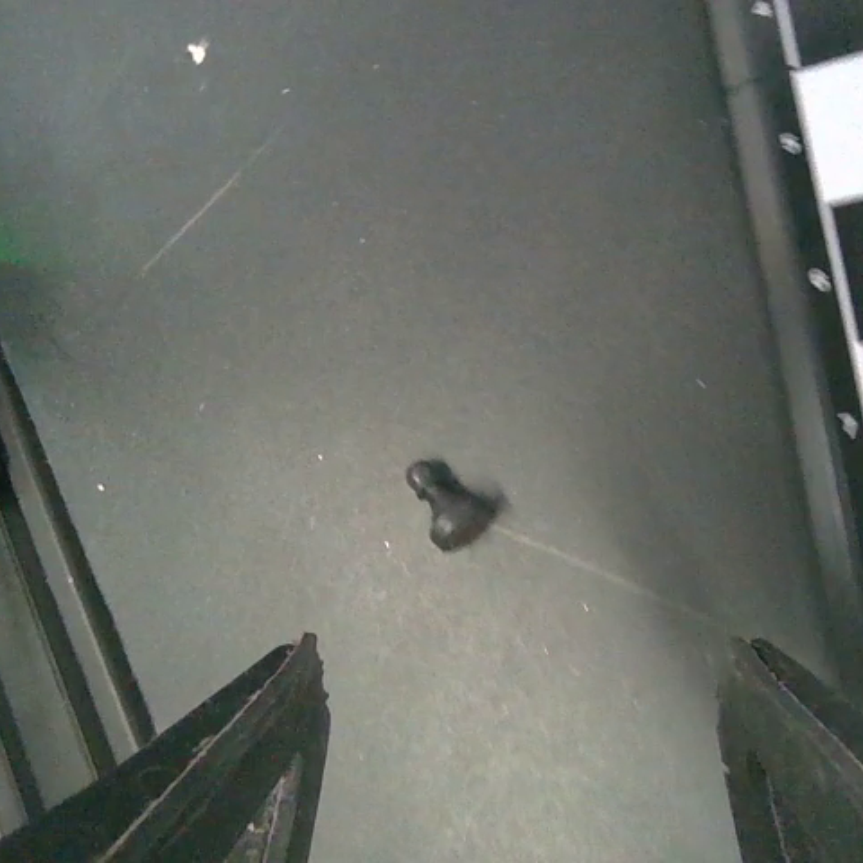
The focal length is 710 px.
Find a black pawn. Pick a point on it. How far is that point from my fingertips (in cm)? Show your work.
Where the fingertips would meet: pixel (521, 678), depth ≈ 9.6 cm
Black pawn: pixel (462, 513), depth ≈ 17.5 cm
Forward = object depth − fingertip depth = 17.5 − 9.6 = 7.9 cm
Right of the fingertips ≈ -1.2 cm
Down from the fingertips ≈ -1.4 cm
Total distance = √(forward² + right² + down²) = √(7.9² + (-1.2)² + (-1.4)²) = 8.1 cm
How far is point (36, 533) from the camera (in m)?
0.220
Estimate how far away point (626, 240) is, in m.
0.177
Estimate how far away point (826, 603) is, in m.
0.155
